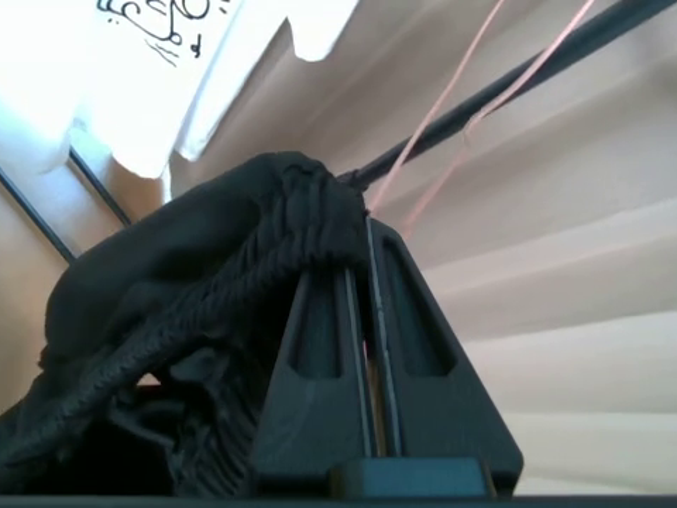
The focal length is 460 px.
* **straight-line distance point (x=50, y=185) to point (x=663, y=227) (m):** 1.22
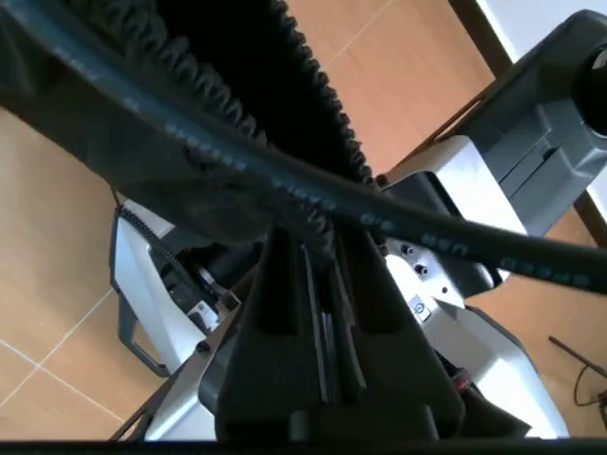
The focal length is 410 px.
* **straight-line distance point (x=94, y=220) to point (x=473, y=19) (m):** 1.36
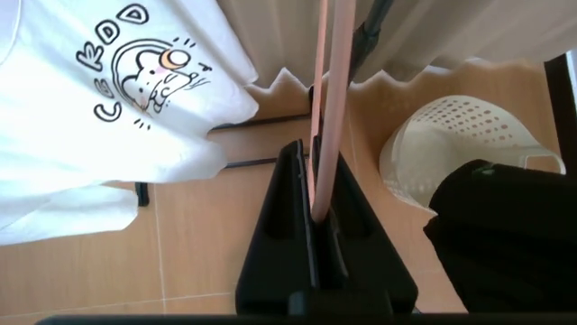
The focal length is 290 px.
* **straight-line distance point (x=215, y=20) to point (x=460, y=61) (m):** 1.12
